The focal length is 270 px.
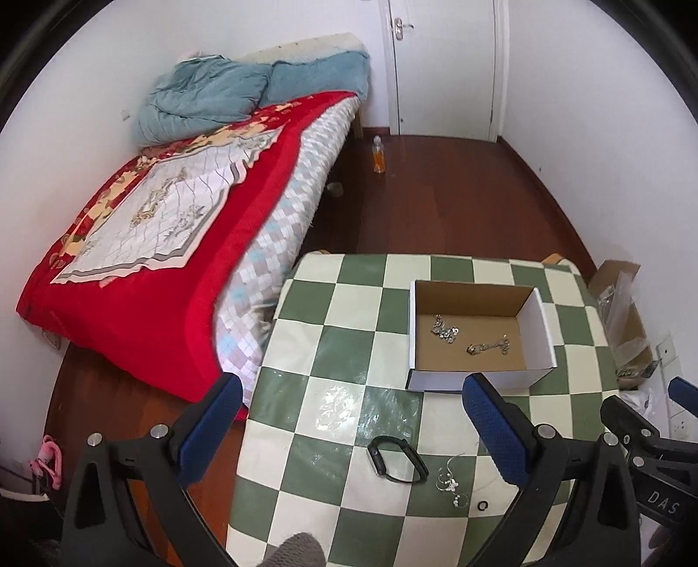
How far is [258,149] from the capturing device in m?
0.702

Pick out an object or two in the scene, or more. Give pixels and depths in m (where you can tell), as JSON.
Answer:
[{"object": "red cover", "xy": [163, 309], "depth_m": 0.375}, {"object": "pendant", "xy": [451, 482], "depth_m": 0.238}, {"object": "short silver chain", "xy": [483, 347]}, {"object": "small black ring", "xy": [483, 506]}, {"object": "black band", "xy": [396, 458]}, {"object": "open cardboard box", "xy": [541, 322], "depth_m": 0.281}]

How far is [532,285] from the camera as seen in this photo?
387mm

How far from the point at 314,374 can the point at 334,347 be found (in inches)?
1.84

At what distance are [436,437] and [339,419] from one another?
0.121 m

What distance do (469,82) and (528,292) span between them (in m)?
2.088

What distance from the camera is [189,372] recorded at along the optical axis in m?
0.406

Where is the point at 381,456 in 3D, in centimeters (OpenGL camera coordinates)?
(3.3, -17.4, -25.2)

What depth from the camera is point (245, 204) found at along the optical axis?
54.0 cm

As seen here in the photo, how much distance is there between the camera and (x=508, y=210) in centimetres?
120.0

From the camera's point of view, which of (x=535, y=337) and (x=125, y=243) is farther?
(x=125, y=243)

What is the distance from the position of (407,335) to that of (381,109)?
2.101 metres

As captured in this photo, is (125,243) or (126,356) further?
(125,243)

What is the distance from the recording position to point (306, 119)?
0.928 m

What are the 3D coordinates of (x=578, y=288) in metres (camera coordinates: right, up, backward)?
(0.425, 0.013, -0.367)

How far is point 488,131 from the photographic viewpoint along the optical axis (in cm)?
172.3

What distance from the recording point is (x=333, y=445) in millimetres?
284
